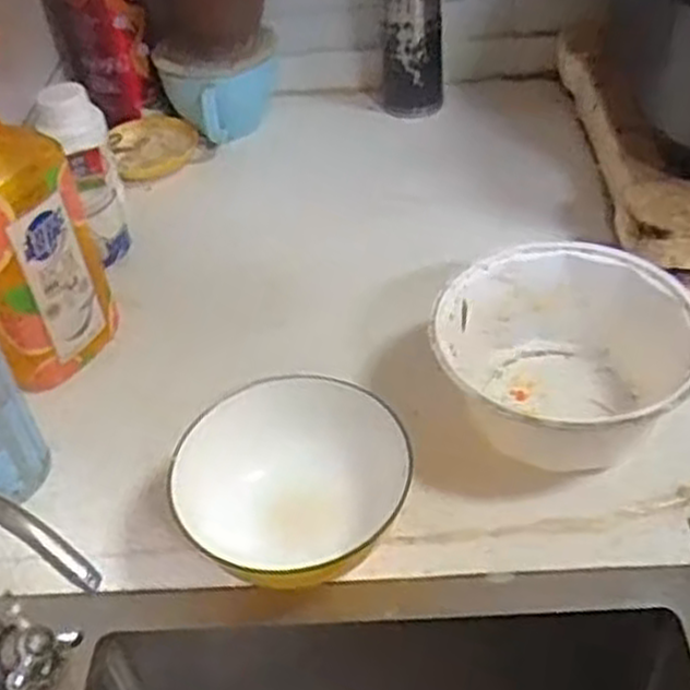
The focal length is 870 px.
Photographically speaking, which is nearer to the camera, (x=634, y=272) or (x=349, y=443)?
(x=349, y=443)

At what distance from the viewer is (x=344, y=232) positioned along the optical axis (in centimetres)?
78.9

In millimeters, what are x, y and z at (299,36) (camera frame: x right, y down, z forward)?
(-49, -335, 921)

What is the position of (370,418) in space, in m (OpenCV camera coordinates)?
(0.015, 0.044, 0.526)

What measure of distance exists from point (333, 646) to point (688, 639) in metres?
0.196

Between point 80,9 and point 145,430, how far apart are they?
0.451 m

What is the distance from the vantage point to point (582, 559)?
0.519 metres

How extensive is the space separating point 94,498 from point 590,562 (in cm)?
31.7

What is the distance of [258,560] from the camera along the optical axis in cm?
53.3

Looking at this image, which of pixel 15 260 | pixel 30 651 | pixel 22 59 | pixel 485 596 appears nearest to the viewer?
pixel 30 651

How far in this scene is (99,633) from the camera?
1.690 feet

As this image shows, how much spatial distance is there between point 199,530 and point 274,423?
0.078 meters

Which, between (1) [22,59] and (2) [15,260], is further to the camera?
(1) [22,59]

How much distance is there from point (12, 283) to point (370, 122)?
428 millimetres

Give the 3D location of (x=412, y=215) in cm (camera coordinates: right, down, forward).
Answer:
(6.2, -12.0, 79.4)

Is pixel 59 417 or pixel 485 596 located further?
pixel 59 417

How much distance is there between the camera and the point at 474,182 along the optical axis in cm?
80.3

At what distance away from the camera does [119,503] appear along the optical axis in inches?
22.77

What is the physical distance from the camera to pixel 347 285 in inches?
28.44

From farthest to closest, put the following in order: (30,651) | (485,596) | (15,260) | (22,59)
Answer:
(22,59) > (15,260) > (485,596) > (30,651)

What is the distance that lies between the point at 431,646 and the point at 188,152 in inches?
22.74

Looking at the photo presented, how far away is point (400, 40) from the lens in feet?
2.795

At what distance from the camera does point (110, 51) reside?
2.814 ft
